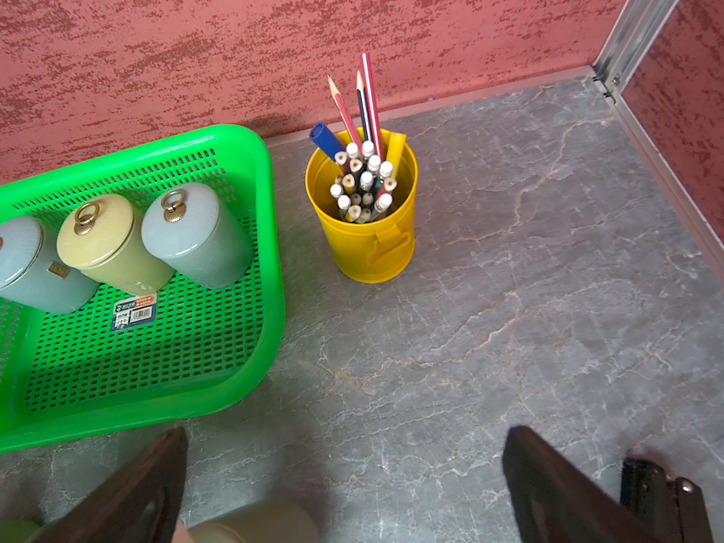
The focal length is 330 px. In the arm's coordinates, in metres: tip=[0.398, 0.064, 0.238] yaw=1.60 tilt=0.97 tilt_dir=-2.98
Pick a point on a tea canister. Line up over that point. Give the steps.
Tea canister: at (16, 270)
Going straight down, the gripper lands at: (390, 451)
Error right in the image ≈ -0.351 m
Error up in the image ≈ 0.144 m
Image right, in the arm's axes = (cos(yaw), sin(yaw)) = (cos(1.60), sin(1.60)) = (-0.029, 1.000)
Image up, in the arm's axes = (-sin(yaw), cos(yaw)) = (-1.000, -0.029)
Move = error right · image right + error up · image up = -0.351 · (-0.029, 1.000) + 0.144 · (-1.000, -0.029) = (-0.134, -0.355) m
New position = tip + move = (0.398, 0.064) + (-0.134, -0.355) = (0.264, -0.291) m
Distance to move = √((-0.134)² + (-0.355)²) = 0.379 m
Lined up before the move (within 0.02 m)? 0.379 ≥ 0.02, so no
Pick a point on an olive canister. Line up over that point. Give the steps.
Olive canister: at (98, 238)
Going straight down, the gripper lands at: (390, 451)
Error right in the image ≈ -0.261 m
Error up in the image ≈ 0.167 m
Image right, in the arm's axes = (cos(yaw), sin(yaw)) = (cos(1.60), sin(1.60)) = (-0.029, 1.000)
Image up, in the arm's axes = (-sin(yaw), cos(yaw)) = (-1.000, -0.029)
Move = error right · image right + error up · image up = -0.261 · (-0.029, 1.000) + 0.167 · (-1.000, -0.029) = (-0.159, -0.266) m
New position = tip + move = (0.398, 0.064) + (-0.159, -0.266) = (0.239, -0.202) m
Distance to move = √((-0.159)² + (-0.266)²) = 0.310 m
Lined up before the move (within 0.02 m)? 0.310 ≥ 0.02, so no
